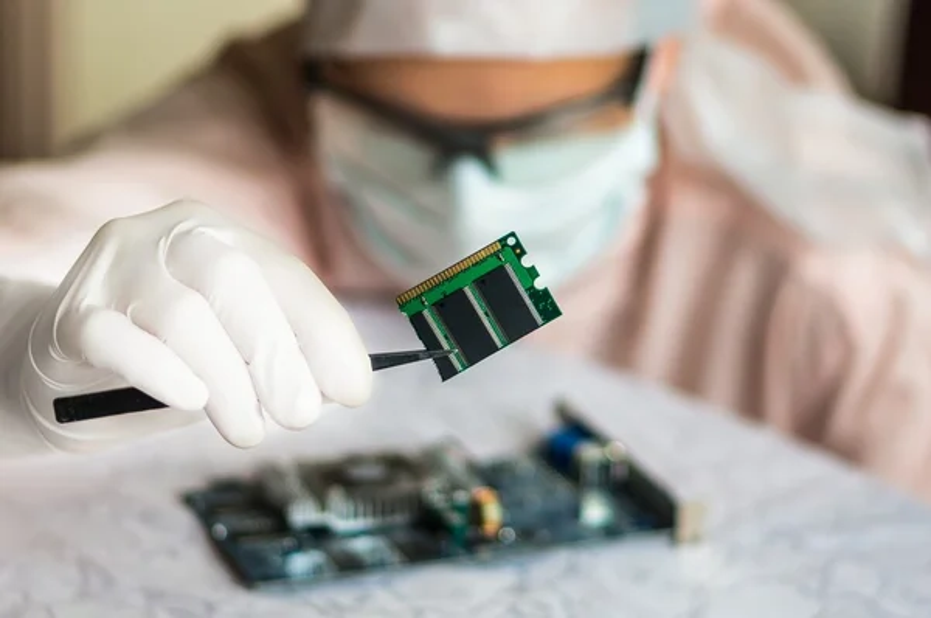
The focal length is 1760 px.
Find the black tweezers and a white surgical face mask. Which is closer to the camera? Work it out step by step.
Black tweezers: pixel (146, 402), depth ≈ 53.1 cm
White surgical face mask: pixel (480, 201), depth ≈ 85.1 cm
Compare the depths: 53.1 < 85.1
Closer: black tweezers
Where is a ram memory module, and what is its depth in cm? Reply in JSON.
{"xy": [478, 305], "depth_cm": 55.6}
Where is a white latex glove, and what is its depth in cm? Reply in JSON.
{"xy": [191, 333], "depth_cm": 52.9}
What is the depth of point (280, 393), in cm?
53.3
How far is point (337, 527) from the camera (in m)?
0.678
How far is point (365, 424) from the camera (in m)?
0.806
